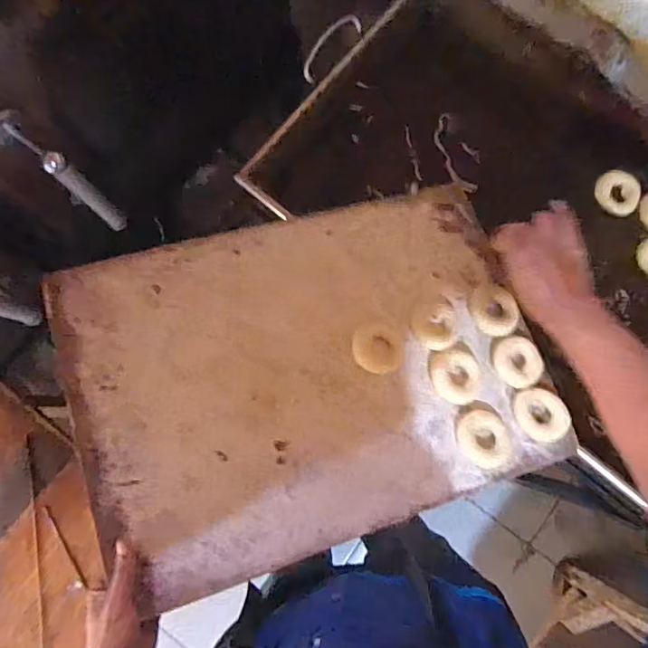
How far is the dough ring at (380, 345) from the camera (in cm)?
67.3
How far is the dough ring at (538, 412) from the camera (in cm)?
67.3
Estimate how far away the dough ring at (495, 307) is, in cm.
71.4
